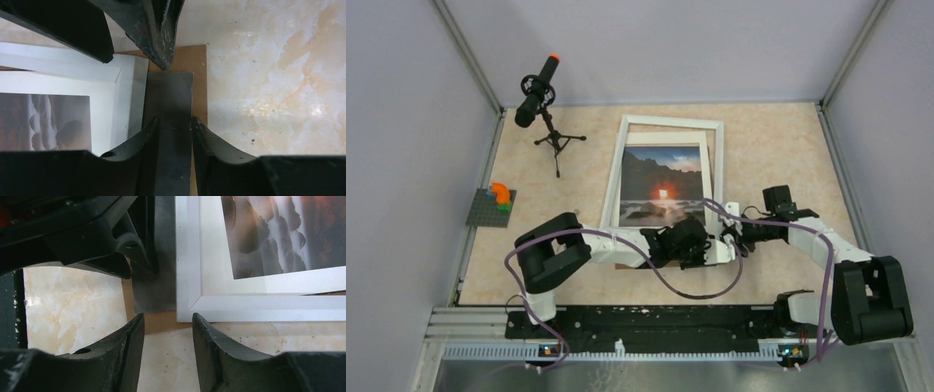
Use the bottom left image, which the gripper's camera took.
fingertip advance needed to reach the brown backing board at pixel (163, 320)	2 centimeters
